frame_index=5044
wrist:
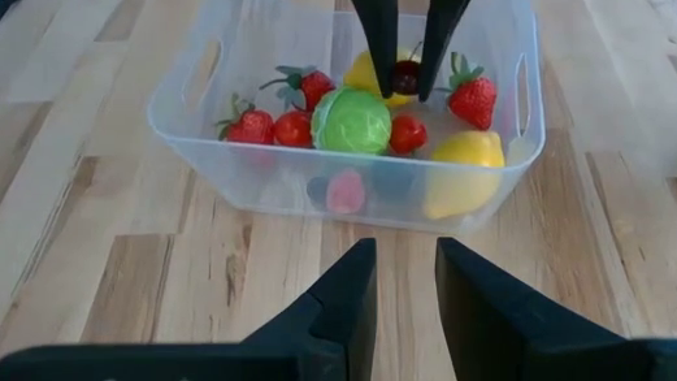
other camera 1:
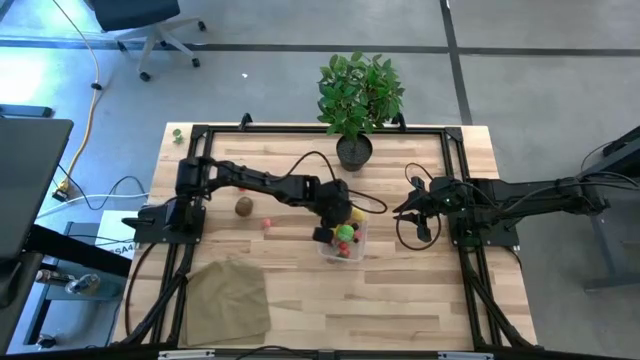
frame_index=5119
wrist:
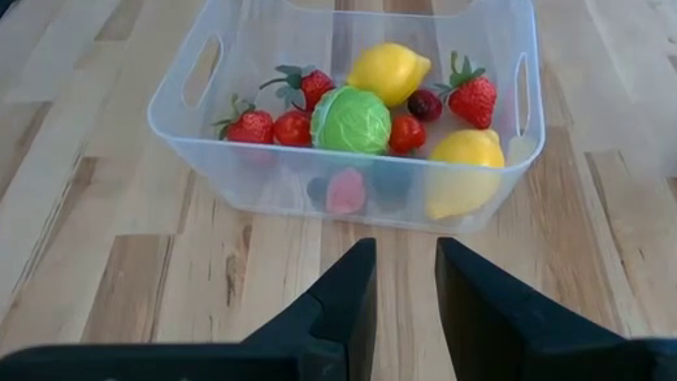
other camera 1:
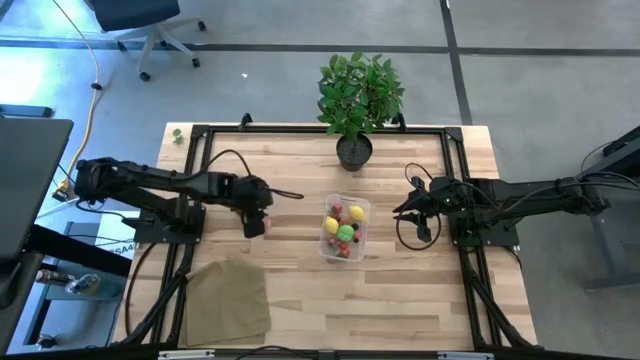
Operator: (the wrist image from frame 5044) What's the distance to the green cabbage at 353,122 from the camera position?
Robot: ~24.5 cm.
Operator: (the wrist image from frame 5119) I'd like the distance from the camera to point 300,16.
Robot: ~30.9 cm.
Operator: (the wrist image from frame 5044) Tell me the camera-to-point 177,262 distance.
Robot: ~26.5 cm.
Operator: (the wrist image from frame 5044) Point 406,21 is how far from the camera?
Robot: ~30.0 cm.
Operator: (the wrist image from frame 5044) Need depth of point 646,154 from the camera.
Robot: ~27.0 cm.
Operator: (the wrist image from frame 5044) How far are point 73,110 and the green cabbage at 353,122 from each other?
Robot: ~23.7 cm.
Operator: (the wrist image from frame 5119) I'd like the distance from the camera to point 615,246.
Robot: ~23.9 cm.
